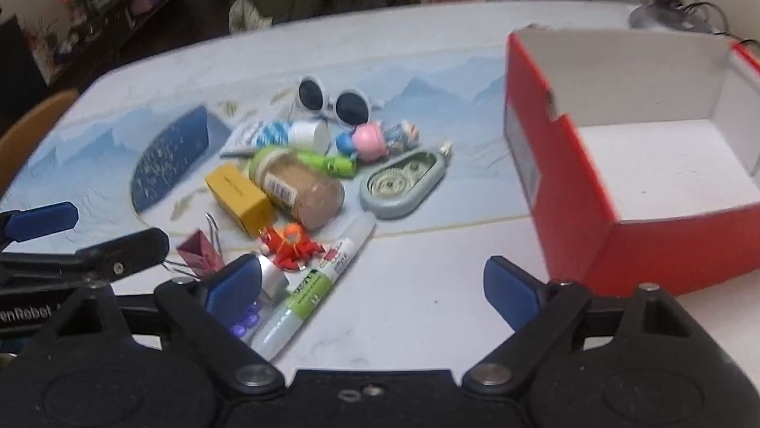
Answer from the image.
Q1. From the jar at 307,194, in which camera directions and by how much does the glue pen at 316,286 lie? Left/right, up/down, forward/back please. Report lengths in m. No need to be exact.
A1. 0.01 to the right / 0.06 down / 0.04 back

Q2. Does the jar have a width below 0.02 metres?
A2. no

